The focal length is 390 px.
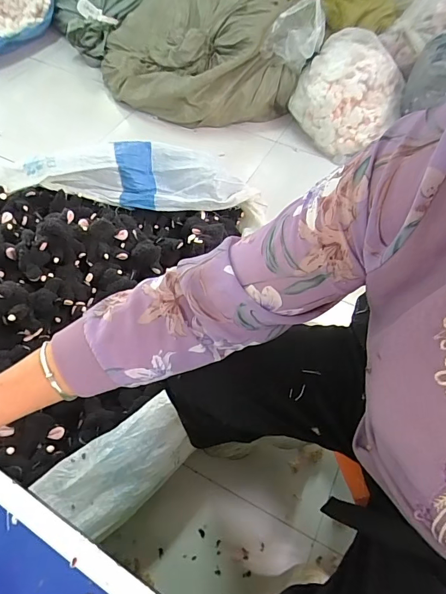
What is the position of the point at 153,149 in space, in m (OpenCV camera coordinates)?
(-0.207, -0.444, 1.157)

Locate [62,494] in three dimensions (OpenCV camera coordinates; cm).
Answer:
(-28.6, 35.3, 68.6)

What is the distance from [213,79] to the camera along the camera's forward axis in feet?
4.567

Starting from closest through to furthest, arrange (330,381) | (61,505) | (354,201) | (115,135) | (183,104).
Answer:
(354,201) < (330,381) < (61,505) < (183,104) < (115,135)

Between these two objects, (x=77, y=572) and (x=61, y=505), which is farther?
(x=61, y=505)

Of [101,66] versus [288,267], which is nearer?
[288,267]

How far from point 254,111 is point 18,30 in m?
1.096

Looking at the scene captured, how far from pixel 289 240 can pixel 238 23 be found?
141.2 centimetres

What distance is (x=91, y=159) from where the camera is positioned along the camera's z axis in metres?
1.104

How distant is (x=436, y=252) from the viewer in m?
0.248

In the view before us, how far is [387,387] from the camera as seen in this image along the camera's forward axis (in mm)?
321

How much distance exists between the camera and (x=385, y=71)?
1289mm

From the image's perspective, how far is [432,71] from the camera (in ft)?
3.854

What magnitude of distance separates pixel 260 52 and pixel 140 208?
794 mm

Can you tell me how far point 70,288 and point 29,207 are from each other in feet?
1.040

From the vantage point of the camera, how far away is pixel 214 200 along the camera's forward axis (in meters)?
1.107

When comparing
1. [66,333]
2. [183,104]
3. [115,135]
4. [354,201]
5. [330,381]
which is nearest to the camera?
[354,201]

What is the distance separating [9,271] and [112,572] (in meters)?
0.827

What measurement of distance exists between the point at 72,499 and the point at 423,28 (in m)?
1.742

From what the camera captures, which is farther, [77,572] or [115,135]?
[115,135]

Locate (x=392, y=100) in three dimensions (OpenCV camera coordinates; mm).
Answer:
(574, -666, 1304)

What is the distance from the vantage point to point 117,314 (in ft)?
1.229

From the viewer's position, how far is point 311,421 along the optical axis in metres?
0.498
